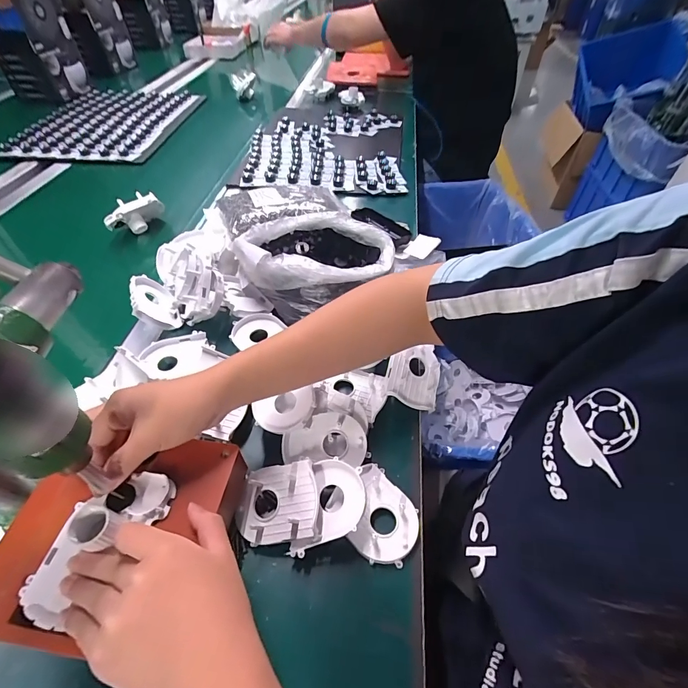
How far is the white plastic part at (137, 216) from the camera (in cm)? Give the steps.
Edges: (105, 216), (161, 216)
Actual size ≈ 9.7 cm
Size in pixels = 161 − 105 = 56 px
Focal length ≈ 370 px
Distance = focal length × actual size / size in pixels = 370 × 9.7 / 56 = 64.1 cm
